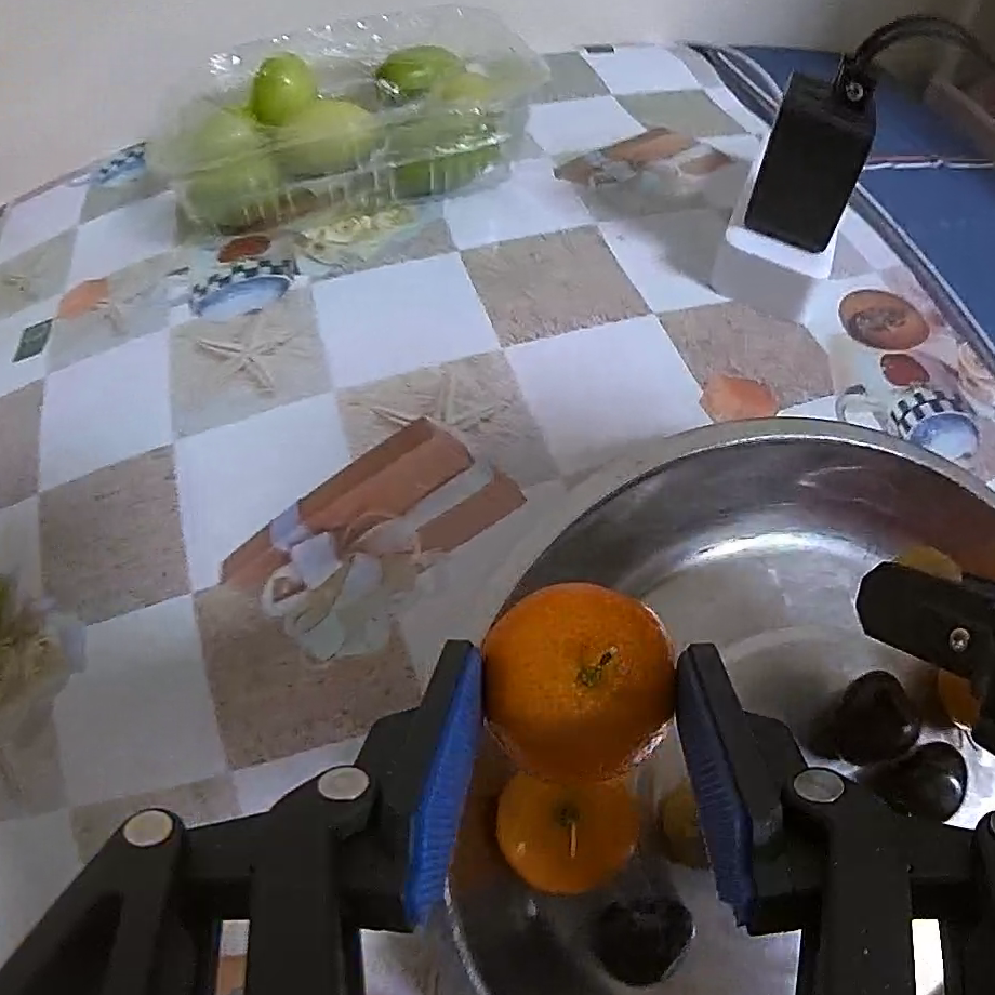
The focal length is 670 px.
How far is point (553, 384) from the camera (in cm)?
24.3
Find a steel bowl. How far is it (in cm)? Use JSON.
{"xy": [750, 534], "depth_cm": 21.3}
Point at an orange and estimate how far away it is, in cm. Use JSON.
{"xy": [574, 666], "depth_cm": 11.1}
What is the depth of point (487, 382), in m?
0.240
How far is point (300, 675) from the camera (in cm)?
18.2
